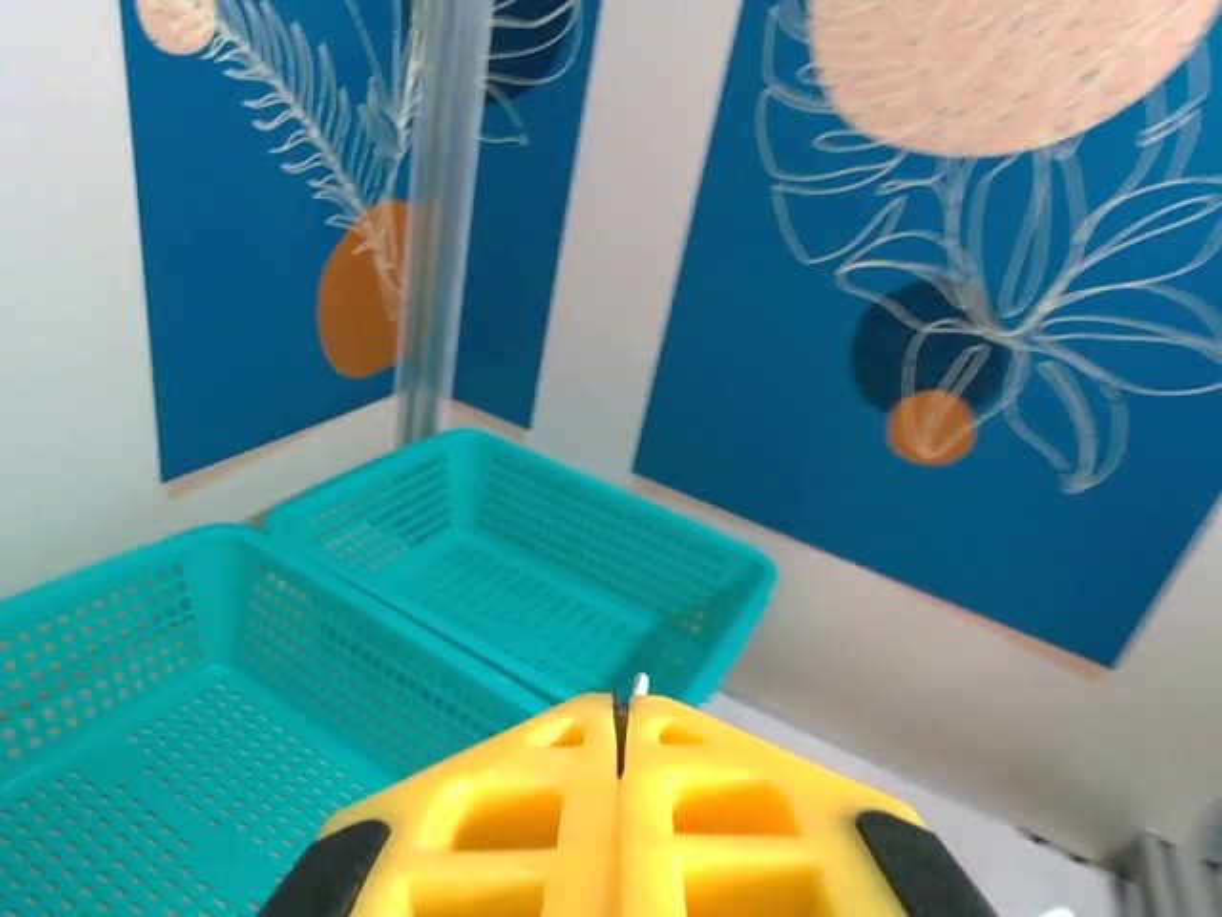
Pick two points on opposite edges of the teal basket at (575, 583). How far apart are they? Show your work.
Real size ~ 35.3 cm
Opposite edges: (336, 479), (732, 661)
Apparent size = sqrt((732 - 336)**2 + (661 - 479)**2) = 436 px
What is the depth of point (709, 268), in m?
0.607
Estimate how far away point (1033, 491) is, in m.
0.551
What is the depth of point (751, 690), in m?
0.718
